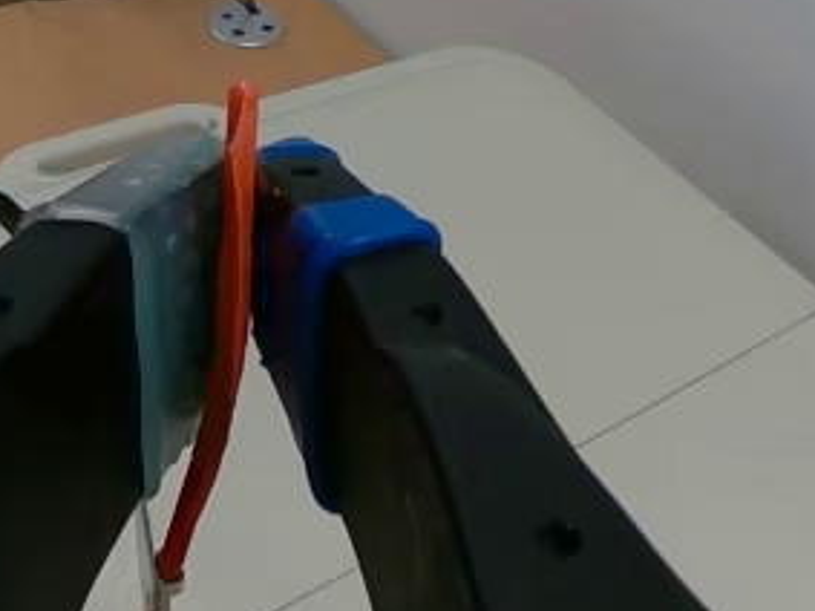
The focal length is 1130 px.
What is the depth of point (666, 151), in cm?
82.8
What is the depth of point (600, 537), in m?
0.067
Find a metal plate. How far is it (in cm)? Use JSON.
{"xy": [243, 27], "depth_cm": 108.7}
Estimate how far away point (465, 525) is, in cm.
6.7
